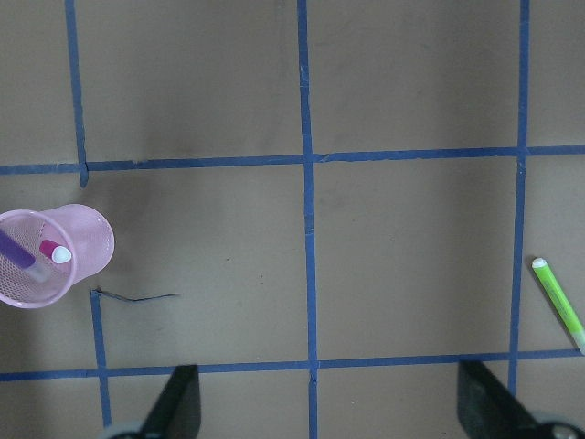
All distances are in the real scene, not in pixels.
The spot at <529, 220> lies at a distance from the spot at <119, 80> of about 47.9 centimeters.
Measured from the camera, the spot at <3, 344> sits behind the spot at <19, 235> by 6.9 centimeters.
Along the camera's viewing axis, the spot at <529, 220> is 48.2 centimeters out.
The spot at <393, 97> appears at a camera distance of 46.1 centimeters.
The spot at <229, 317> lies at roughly 49.0 centimeters from the camera.
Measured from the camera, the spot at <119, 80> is 45.3 centimeters away.
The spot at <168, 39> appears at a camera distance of 44.9 centimeters.
